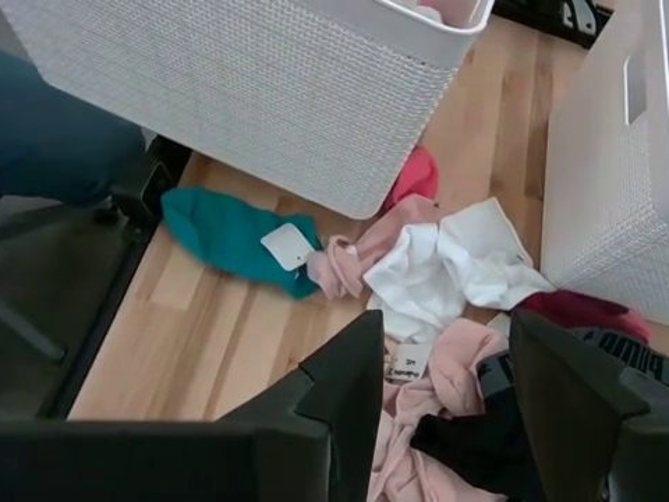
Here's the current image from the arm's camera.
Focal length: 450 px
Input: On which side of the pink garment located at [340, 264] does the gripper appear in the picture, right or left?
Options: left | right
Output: right
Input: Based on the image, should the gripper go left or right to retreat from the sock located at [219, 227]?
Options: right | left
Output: right
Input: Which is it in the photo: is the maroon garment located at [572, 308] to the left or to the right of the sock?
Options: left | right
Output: right
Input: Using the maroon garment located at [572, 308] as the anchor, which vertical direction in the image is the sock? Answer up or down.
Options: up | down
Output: up
